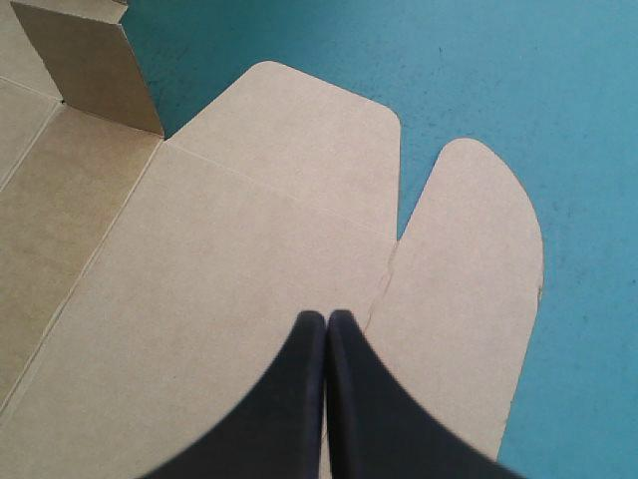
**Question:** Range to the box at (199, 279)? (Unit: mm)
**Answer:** 317 millimeters.

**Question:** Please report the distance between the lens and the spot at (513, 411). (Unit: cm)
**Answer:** 30.8 centimeters, roughly.

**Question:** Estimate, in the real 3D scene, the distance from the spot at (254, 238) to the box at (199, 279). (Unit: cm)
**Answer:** It's about 4.4 centimeters.

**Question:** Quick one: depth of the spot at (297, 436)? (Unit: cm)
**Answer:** Maybe 6.9 centimeters.

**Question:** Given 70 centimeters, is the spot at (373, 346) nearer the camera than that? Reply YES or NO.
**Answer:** YES.

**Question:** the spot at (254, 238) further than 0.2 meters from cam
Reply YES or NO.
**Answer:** YES.

